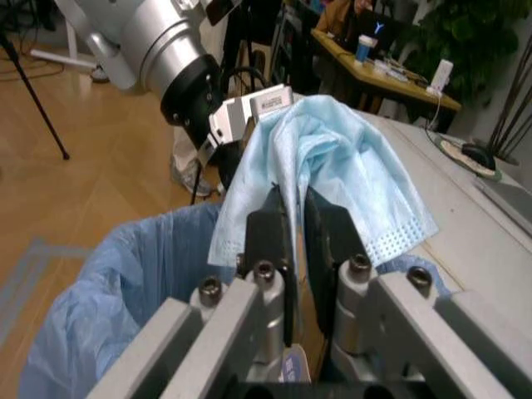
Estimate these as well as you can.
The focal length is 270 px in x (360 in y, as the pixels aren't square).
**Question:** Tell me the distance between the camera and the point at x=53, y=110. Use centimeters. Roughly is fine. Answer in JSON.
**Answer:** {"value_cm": 185}

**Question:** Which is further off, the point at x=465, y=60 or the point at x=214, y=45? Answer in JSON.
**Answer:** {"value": "point at x=465, y=60"}

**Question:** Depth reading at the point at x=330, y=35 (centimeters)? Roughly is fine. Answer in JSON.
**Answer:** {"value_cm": 235}

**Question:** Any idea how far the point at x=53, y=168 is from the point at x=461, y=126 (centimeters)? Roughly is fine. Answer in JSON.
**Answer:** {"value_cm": 360}

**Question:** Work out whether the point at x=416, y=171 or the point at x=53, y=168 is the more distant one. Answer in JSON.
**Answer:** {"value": "point at x=53, y=168"}

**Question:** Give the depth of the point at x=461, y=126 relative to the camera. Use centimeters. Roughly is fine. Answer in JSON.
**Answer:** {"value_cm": 286}

